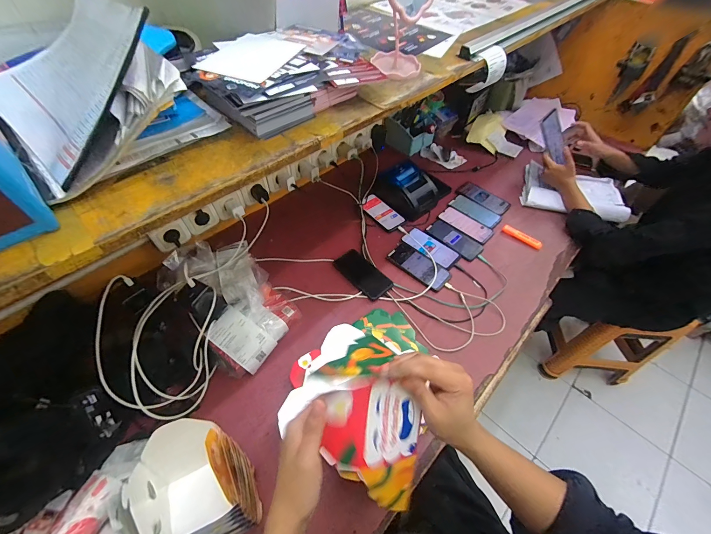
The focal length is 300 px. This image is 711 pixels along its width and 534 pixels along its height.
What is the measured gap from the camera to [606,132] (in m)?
1.339

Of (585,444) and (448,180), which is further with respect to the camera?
(585,444)

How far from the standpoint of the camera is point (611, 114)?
126.7 centimetres

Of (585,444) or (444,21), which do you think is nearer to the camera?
(444,21)

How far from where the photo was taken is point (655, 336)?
116.1 centimetres

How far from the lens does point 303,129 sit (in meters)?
0.471

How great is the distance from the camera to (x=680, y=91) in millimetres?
1163

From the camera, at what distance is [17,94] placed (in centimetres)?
42.3

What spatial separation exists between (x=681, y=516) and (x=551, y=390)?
60.4 cm

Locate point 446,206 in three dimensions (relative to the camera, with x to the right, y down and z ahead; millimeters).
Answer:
(302, -200, 1005)

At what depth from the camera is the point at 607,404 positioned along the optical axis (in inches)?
57.70

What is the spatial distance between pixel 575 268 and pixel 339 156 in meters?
0.900

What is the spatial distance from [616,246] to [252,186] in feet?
3.625

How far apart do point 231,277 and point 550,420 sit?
157.8 cm

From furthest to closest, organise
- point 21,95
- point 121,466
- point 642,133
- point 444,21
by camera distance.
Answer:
point 642,133
point 444,21
point 121,466
point 21,95

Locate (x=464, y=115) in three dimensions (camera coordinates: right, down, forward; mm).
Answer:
(443, -613, 1231)

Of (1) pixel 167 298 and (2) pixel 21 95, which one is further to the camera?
(1) pixel 167 298

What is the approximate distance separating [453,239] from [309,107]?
1.855 feet

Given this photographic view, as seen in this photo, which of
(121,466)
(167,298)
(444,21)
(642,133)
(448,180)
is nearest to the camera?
(121,466)

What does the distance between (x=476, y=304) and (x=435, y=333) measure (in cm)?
13.9

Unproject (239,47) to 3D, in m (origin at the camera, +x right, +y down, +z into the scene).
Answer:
(-0.176, -0.333, 0.461)

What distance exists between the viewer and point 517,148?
4.058ft

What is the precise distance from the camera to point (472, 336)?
2.345 ft
